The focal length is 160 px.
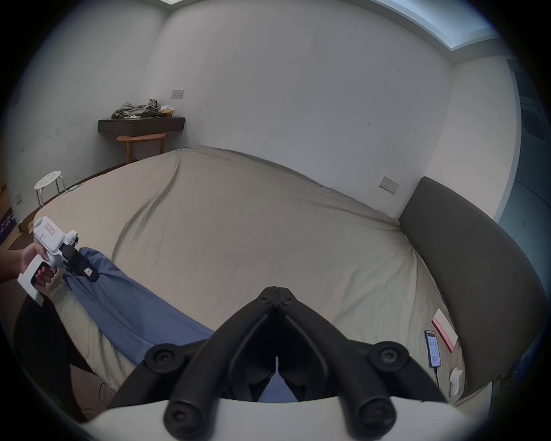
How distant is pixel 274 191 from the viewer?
887 mm

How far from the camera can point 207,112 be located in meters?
1.229

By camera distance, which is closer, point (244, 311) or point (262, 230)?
point (244, 311)

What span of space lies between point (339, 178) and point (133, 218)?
4.483ft

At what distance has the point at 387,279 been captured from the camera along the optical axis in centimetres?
53.8

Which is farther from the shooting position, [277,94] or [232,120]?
[232,120]

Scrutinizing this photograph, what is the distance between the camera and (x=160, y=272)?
31.9cm

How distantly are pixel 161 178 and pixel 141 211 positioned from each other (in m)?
0.298

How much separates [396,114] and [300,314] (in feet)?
5.023

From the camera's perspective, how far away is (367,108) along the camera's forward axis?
3.072 ft

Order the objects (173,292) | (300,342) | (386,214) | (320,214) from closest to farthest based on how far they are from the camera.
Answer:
(300,342) → (173,292) → (320,214) → (386,214)

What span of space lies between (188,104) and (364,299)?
198.0 cm

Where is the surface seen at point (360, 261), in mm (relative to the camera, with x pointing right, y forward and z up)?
(342, 589, -163)

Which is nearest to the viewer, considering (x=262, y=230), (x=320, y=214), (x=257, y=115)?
(x=262, y=230)

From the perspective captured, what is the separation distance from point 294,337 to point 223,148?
1.579 meters

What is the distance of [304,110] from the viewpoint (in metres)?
1.073

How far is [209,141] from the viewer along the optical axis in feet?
4.481

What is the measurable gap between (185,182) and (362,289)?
864 millimetres

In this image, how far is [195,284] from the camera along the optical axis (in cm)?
33.4

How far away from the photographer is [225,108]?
1182 mm

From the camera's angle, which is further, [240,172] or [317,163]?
[317,163]

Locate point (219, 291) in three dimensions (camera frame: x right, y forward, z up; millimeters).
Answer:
(-129, 341, -163)

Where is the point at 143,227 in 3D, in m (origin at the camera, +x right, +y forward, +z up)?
(-0.410, 0.402, -0.020)
